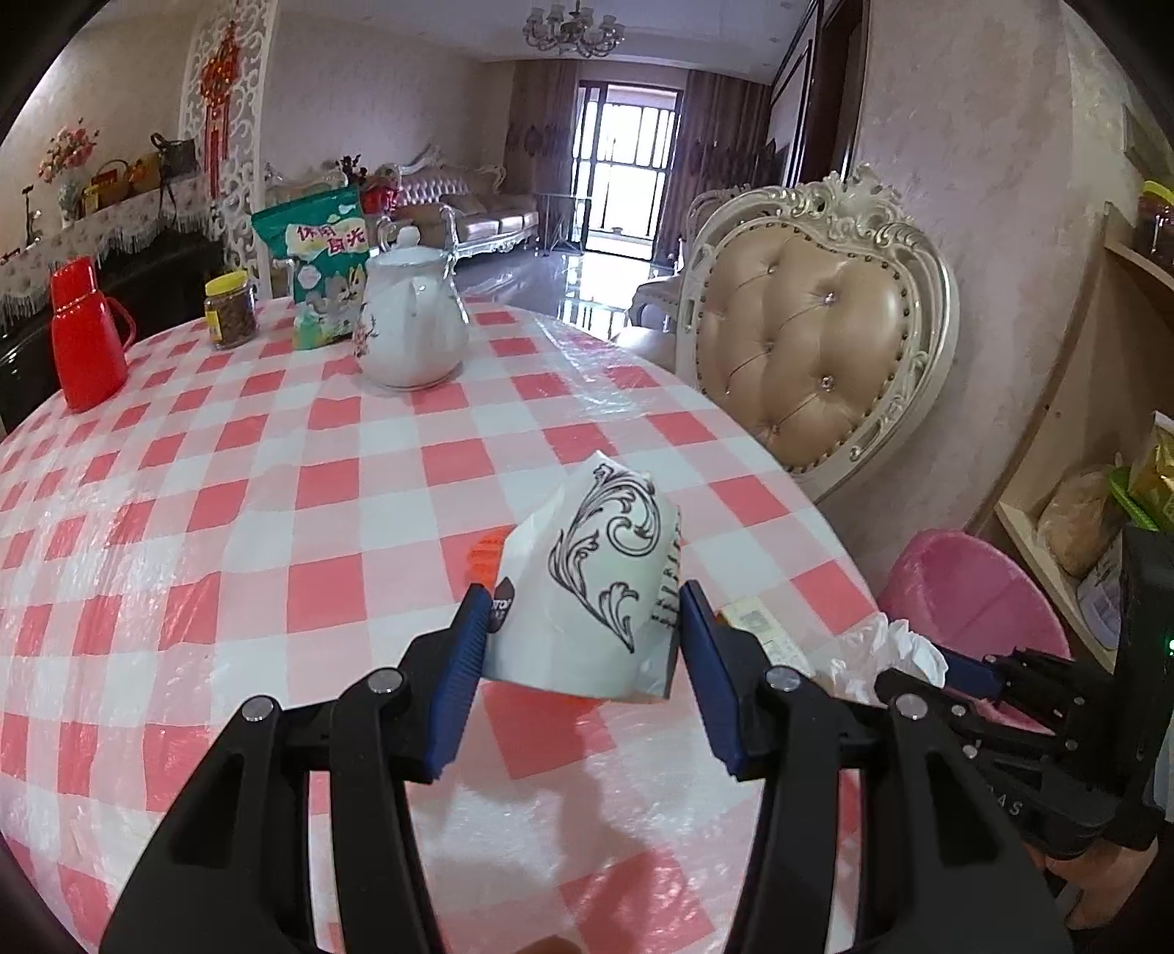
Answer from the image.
**Question:** For the crushed paper cup located at (588, 577), is its width over 0.08 m?
**Answer:** No

**Question:** The crushed paper cup located at (588, 577) is how far from the camera in m? Just the number.
**Answer:** 0.103

